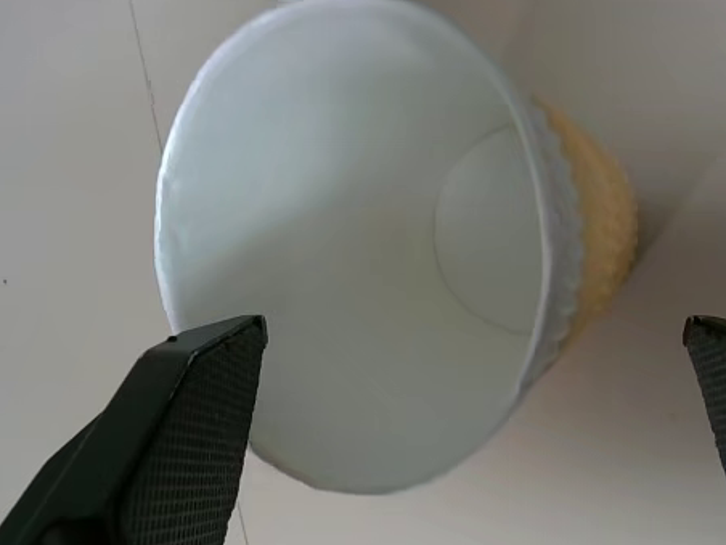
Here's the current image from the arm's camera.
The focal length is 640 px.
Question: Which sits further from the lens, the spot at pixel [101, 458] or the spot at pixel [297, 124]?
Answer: spot at pixel [297, 124]

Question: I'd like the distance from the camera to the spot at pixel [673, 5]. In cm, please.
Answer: 14.0

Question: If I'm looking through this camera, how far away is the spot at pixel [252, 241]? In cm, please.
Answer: 12.6

